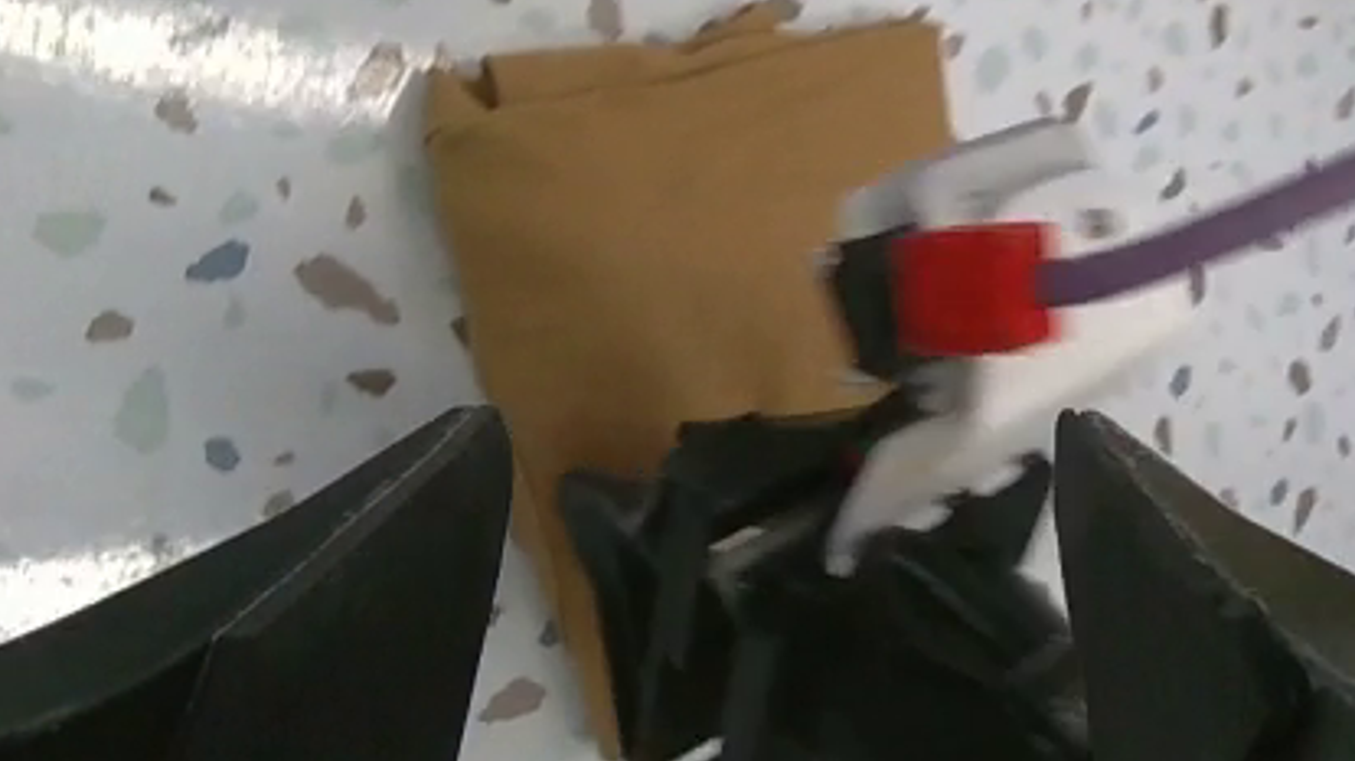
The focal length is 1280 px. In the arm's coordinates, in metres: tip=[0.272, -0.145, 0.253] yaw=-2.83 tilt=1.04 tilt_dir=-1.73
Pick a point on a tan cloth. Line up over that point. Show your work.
Tan cloth: at (635, 194)
Spot straight below the gripper: (259, 338)
Offset right in the image ≈ 0.105 m
Offset up in the image ≈ 0.042 m
Image right, in the arm's axes = (cos(yaw), sin(yaw)) = (cos(-2.83), sin(-2.83)) = (-0.952, -0.307)
Image up, in the arm's axes = (-sin(yaw), cos(yaw)) = (0.307, -0.952)
Move = offset right * image right + offset up * image up = 0.105 * (-0.952, -0.307) + 0.042 * (0.307, -0.952) = (-0.087, -0.072) m
Goal = tip + move = (0.272, -0.145) + (-0.087, -0.072) = (0.185, -0.217) m
Distance to move = sqrt((-0.087)^2 + (-0.072)^2) = 0.113 m
Lined up before the move (within 0.02 m)? 0.113 >= 0.02, so no
